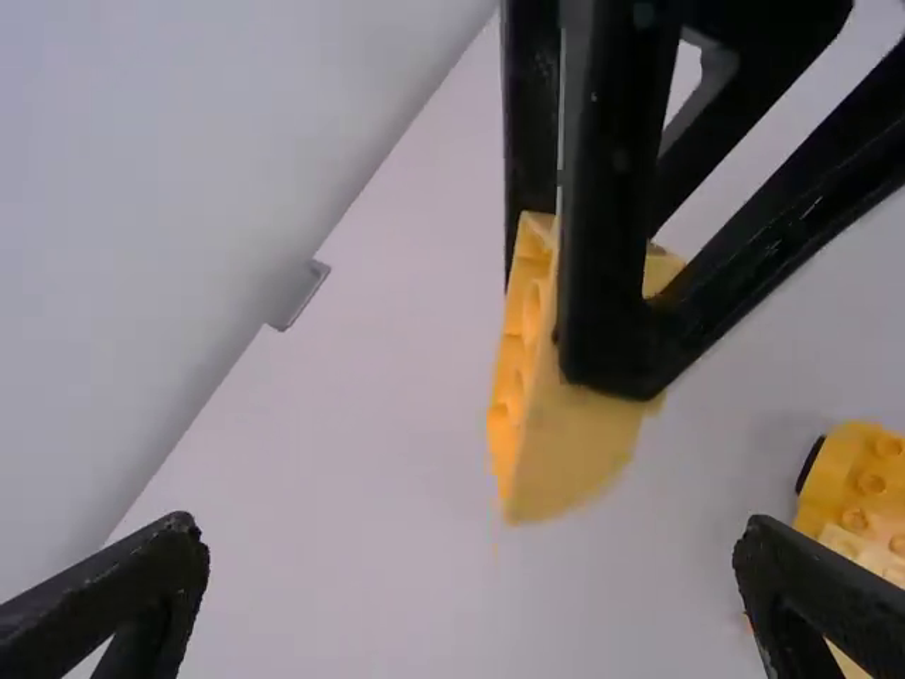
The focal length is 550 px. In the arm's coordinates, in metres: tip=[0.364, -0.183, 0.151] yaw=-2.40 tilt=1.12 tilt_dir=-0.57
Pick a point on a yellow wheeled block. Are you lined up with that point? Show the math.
Yellow wheeled block: at (856, 490)
Where the gripper would land if it went straight down: (677, 647)
Gap right in the picture ≈ 0.080 m
Gap up in the picture ≈ 0.047 m
Picture right, in the arm's axes = (cos(yaw), sin(yaw)) = (cos(-2.40), sin(-2.40)) = (-0.737, -0.675)
Picture up, in the arm's axes = (-sin(yaw), cos(yaw)) = (0.675, -0.737)
Move = gap right × picture right + gap up × picture up = 0.080 × (-0.737, -0.675) + 0.047 × (0.675, -0.737) = (-0.027, -0.089) m
New position = tip + move = (0.364, -0.183) + (-0.027, -0.089) = (0.337, -0.272) m
Distance to move = √((-0.027)² + (-0.089)²) = 0.093 m
Lined up (within 0.02 m)? 0.093 ≥ 0.02, so no
